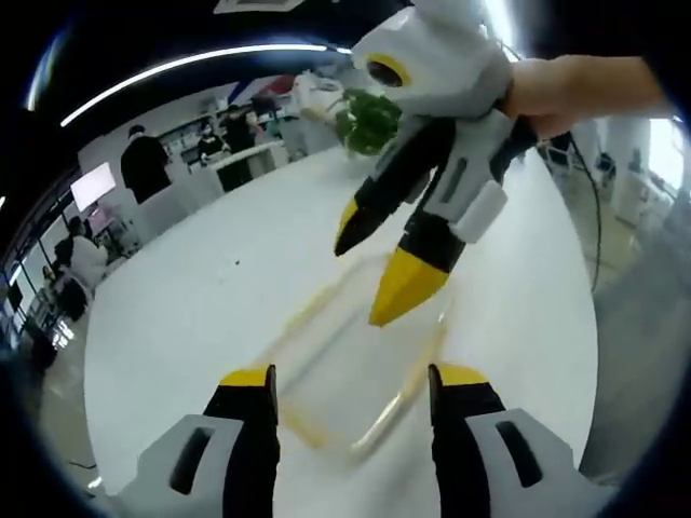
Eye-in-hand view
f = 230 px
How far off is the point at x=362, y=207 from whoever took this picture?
16.8cm
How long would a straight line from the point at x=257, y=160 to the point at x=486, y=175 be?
306.5cm
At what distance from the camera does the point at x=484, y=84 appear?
6.7cm
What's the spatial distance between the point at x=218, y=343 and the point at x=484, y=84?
36.0cm
